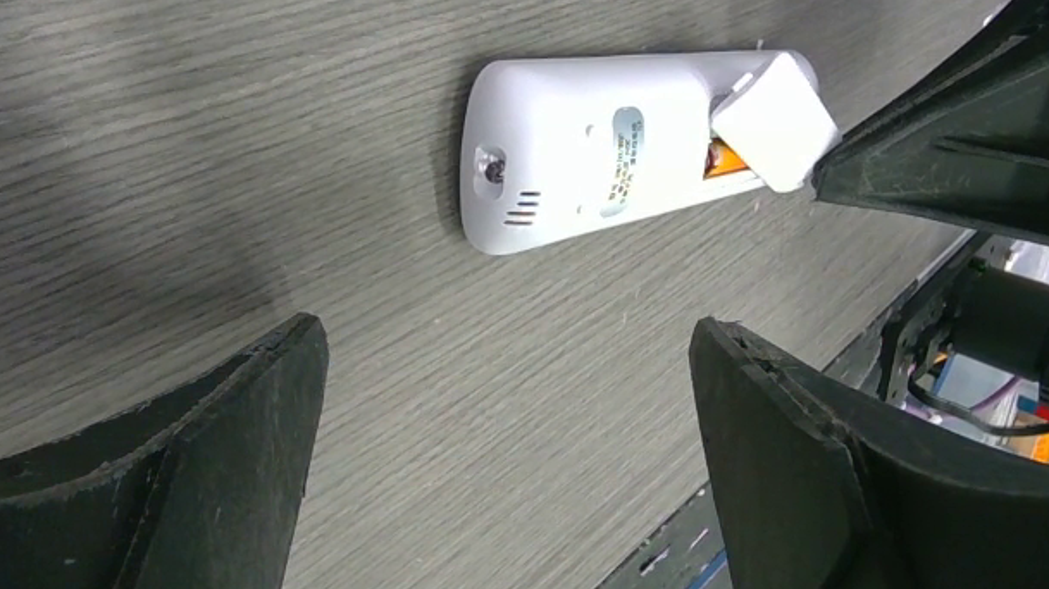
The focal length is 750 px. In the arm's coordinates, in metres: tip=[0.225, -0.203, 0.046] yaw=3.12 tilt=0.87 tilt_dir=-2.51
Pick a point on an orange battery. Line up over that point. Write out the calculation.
Orange battery: at (724, 161)
Spot straight below the gripper: (410, 273)
Gap right in the picture ≈ 0.096 m
Gap up in the picture ≈ 0.013 m
Picture right, in the arm's axes = (cos(yaw), sin(yaw)) = (cos(3.12), sin(3.12)) = (-1.000, 0.022)
Picture up, in the arm's axes = (-sin(yaw), cos(yaw)) = (-0.022, -1.000)
Move = gap right × picture right + gap up × picture up = 0.096 × (-1.000, 0.022) + 0.013 × (-0.022, -1.000) = (-0.096, -0.011) m
New position = tip + move = (0.225, -0.203) + (-0.096, -0.011) = (0.129, -0.214) m
Length of the move = √((-0.096)² + (-0.011)²) = 0.097 m
Already lined up (within 0.02 m)? 0.097 ≥ 0.02, so no
